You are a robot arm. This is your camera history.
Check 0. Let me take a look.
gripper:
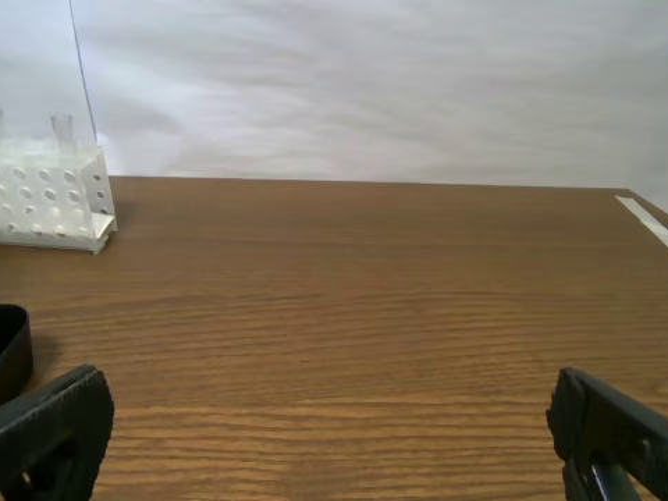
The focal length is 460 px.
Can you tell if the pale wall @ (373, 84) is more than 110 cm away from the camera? No
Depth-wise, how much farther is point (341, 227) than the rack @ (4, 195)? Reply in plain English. Point (341, 227) is 11.1 cm farther back.
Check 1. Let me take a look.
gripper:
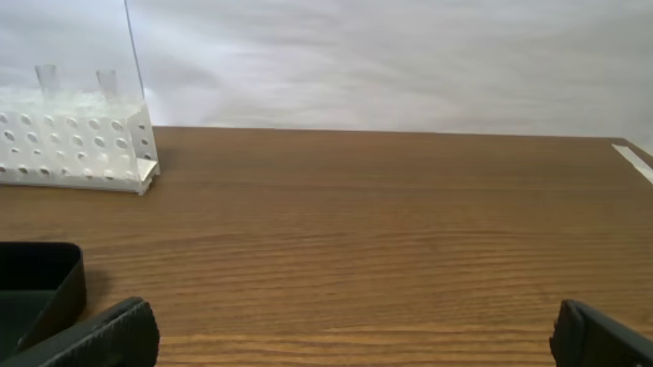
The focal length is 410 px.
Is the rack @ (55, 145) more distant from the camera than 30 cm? Yes
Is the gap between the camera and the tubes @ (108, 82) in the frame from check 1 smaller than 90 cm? Yes
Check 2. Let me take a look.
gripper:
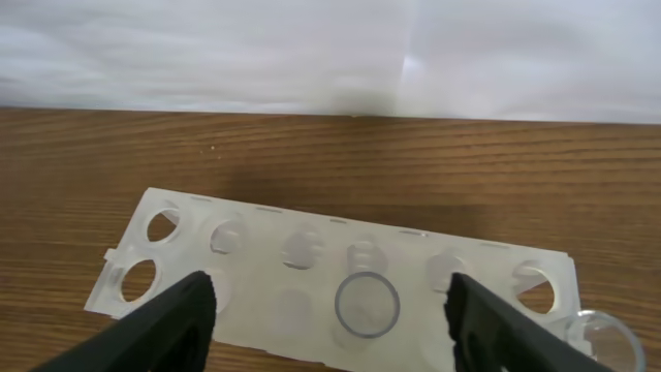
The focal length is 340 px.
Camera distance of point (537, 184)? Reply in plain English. Looks like 24.3 cm.
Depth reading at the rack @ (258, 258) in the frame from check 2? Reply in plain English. About 13.6 cm from the camera.
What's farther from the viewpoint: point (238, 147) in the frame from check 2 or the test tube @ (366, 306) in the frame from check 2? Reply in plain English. Point (238, 147) in the frame from check 2.
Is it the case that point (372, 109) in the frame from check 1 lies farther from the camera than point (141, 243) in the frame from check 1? Yes
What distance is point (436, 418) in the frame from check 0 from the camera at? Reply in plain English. The camera is 30.7 cm from point (436, 418) in the frame from check 0.
